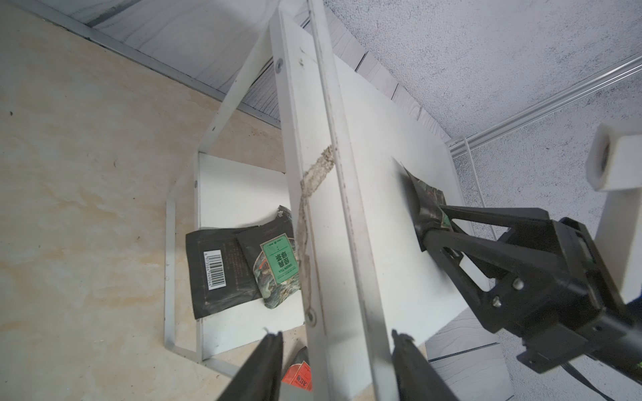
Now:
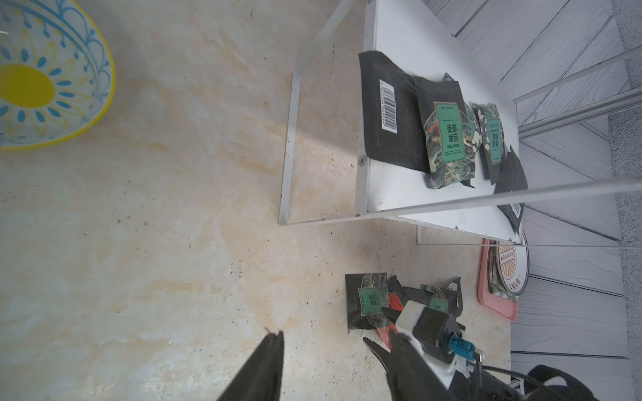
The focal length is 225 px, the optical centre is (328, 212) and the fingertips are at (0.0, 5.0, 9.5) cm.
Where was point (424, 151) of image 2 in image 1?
[256, 286]
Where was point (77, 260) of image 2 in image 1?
out of view
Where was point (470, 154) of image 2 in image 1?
[304, 264]
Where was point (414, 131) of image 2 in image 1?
[244, 274]
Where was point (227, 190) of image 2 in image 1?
[100, 337]
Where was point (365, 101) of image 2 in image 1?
[191, 274]
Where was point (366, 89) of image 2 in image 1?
[193, 264]
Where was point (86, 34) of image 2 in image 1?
out of view
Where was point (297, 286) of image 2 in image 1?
[193, 397]
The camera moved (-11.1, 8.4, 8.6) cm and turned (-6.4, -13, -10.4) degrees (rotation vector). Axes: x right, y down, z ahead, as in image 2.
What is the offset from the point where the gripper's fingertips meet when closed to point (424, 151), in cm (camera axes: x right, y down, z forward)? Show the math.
Match in image 1: (256, 286)
Lens distortion: small
Corrected for the turn = (256, 286) rotated by (6.4, 13, 10.4) degrees = (301, 248)
Shift in x = 301 - 424 = -123 px
Pixels from centre = 301 - 328 = -27 px
Depth = (focal length * move right - pixels from centre * move ahead) / shift = (225 * (-11.1) - (-27) * 8.6) / (-123) = (-2497.5 - (-232.2)) / (-123) = -2265.3 / (-123) = 18.4 cm
Right of the camera ≈ 7.8 cm
Down from the camera ≈ -4.7 cm
Offset = (right, down, depth) - fingertips = (7.8, -4.7, 18.4) - (0.0, 5.0, 9.5) = (7.8, -9.7, 8.9) cm
Between the fingers? no
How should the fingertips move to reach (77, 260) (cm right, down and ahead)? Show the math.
Match in image 1: out of view, so can't triangulate
Depth by eye ≈ 18.7 cm
Right of the camera ≈ -21.0 cm
Down from the camera ≈ 3.7 cm
Offset = (right, down, depth) - fingertips = (-21.0, 3.7, 18.7) - (0.0, 5.0, 9.5) = (-21.0, -1.3, 9.2) cm
Between the fingers? no
